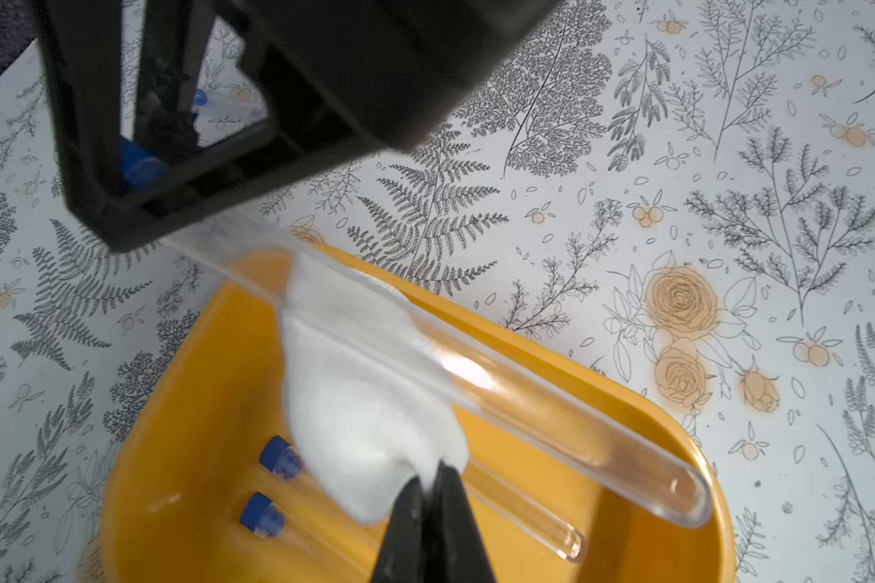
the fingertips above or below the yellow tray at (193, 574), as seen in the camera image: above
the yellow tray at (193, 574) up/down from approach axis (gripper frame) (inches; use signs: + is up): -5.4
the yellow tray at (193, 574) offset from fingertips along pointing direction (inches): 2.2
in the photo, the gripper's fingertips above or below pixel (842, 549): above
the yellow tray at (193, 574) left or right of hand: left
